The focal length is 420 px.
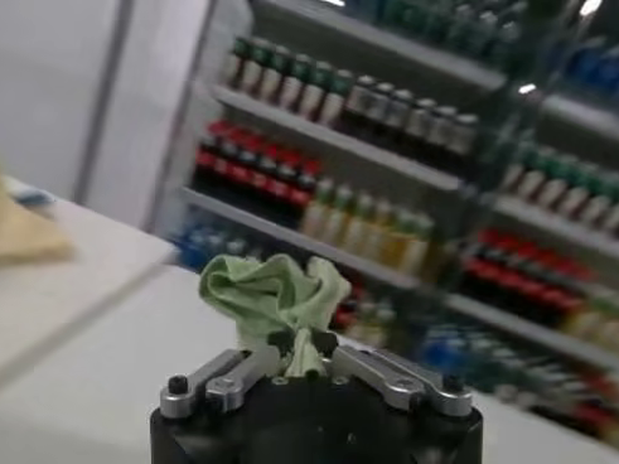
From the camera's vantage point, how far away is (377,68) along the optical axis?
1368 mm

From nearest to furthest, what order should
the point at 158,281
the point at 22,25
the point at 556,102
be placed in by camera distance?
the point at 158,281, the point at 556,102, the point at 22,25

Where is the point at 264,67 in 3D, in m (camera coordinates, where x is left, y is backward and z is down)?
(0.143, -1.284, -0.511)

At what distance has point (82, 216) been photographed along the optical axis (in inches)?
26.93

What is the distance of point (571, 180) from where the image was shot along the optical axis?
1.314m

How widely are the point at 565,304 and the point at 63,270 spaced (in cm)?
143.7

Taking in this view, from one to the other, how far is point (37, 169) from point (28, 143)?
13.0 centimetres

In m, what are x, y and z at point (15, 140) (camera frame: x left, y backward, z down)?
(1.410, -1.880, -0.439)

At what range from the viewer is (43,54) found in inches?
70.46

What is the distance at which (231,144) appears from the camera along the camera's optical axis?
1368 millimetres

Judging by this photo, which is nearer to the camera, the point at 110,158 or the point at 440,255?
the point at 440,255

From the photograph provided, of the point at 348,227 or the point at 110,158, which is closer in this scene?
the point at 348,227

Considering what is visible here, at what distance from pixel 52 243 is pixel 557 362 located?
1641 millimetres

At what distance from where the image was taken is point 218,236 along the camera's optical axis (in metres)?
1.442

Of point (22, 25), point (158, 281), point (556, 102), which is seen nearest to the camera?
point (158, 281)

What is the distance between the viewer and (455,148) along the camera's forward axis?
1.323 meters

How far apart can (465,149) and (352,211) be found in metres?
0.396

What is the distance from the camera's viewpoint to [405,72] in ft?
4.438

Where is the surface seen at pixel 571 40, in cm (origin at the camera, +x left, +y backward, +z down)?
(-66.9, -110.4, -48.8)

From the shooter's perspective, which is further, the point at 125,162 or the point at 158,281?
the point at 125,162

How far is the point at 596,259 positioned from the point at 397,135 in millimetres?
846

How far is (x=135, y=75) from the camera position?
1.873 meters

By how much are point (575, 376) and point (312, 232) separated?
1032 mm
